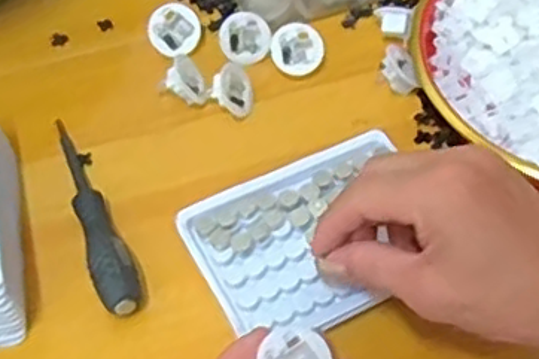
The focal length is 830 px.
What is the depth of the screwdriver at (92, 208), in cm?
46.4
